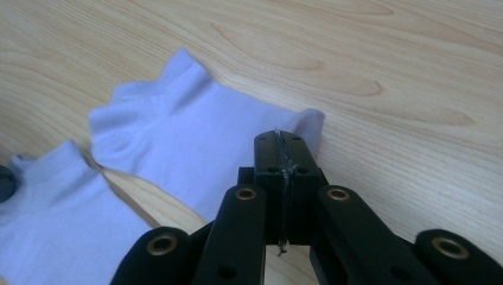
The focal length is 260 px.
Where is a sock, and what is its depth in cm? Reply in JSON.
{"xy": [177, 126], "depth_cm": 17.4}
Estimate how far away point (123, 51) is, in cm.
21.7
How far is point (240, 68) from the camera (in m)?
0.189
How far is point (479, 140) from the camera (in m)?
0.142
